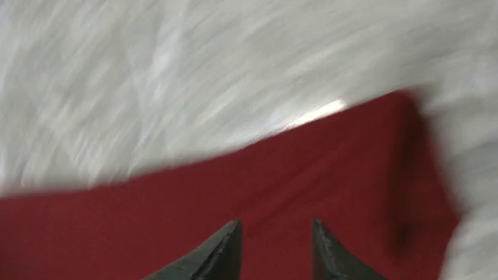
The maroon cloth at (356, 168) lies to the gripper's right.
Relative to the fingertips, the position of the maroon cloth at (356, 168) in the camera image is higher.
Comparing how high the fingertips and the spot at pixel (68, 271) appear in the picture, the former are higher.
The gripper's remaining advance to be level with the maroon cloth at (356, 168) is 6.7 cm.
